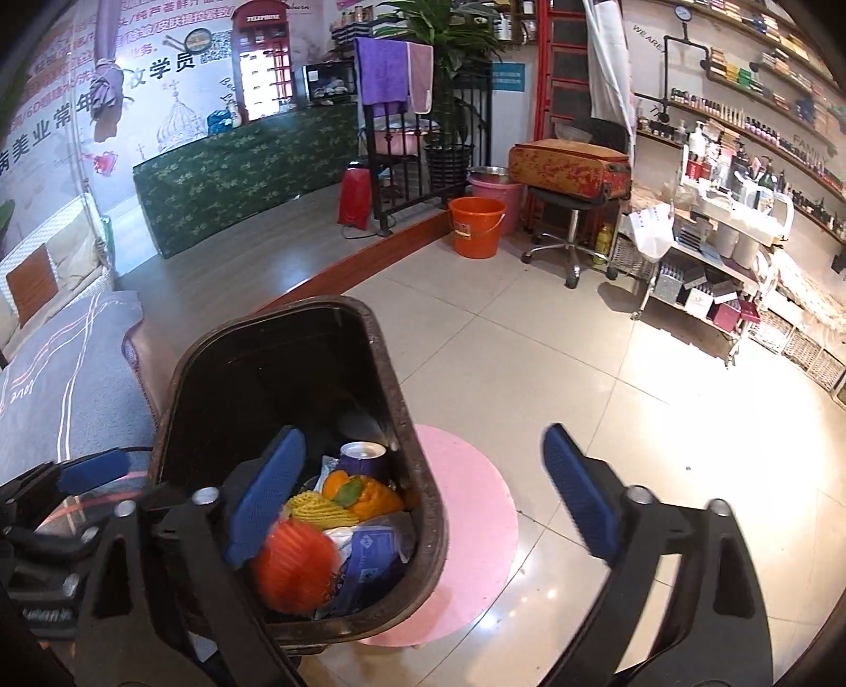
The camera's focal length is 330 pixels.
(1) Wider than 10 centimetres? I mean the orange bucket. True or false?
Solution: True.
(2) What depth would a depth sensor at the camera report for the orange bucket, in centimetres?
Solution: Roughly 145.6 centimetres.
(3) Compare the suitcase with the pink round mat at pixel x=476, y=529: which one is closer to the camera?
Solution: The pink round mat.
